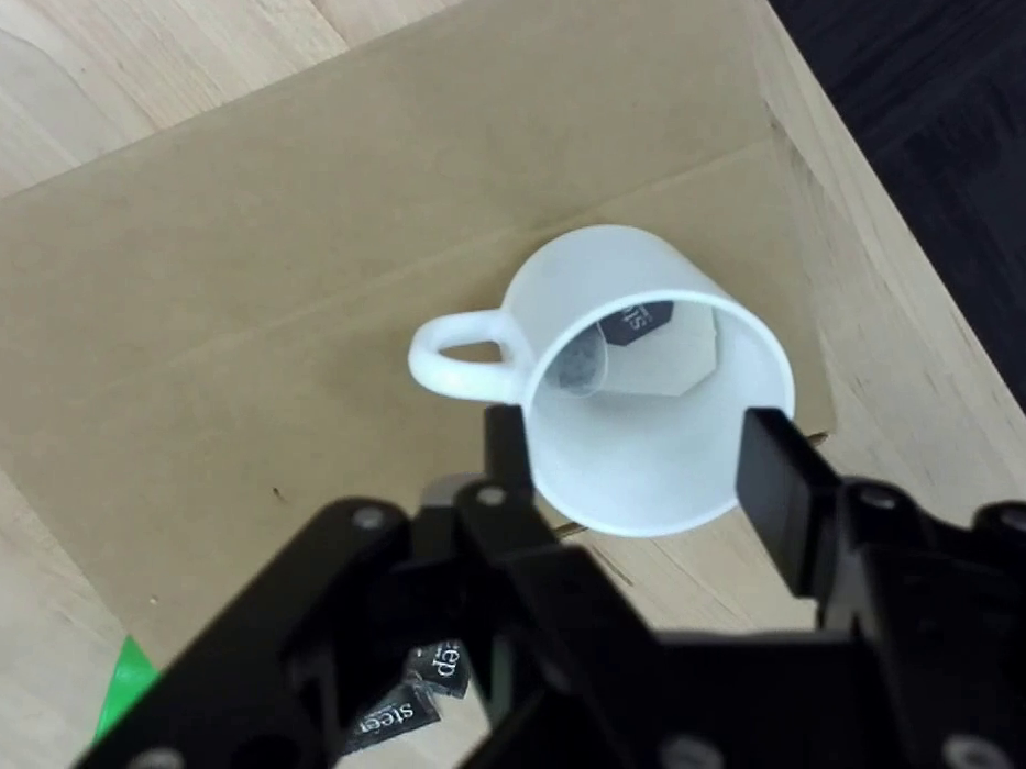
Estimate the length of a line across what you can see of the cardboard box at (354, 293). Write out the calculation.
True size ≈ 16.2 cm
Edges: (281, 82), (422, 486)
Size in the image = √((422 − 281)² + (486 − 82)²) = 428 px
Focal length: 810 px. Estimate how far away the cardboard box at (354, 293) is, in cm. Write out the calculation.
Distance = focal length × true size / size in the image = 810 × 16.2 / 428 = 30.7 cm
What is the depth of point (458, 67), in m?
0.271
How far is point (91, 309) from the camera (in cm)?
29.3
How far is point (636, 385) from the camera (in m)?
0.294
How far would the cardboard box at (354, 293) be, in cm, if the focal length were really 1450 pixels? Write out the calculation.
Distance = focal length × true size / size in the image = 1450 × 16.2 / 428 = 54.9 cm
